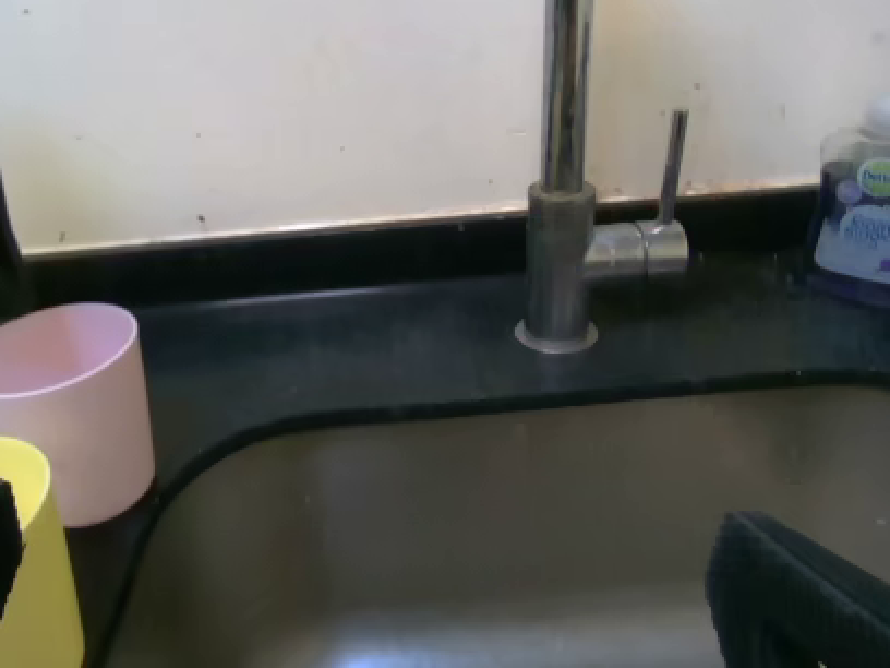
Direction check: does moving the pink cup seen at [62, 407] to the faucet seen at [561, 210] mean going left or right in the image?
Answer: Right
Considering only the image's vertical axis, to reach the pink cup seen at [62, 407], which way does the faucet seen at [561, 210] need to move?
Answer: Down
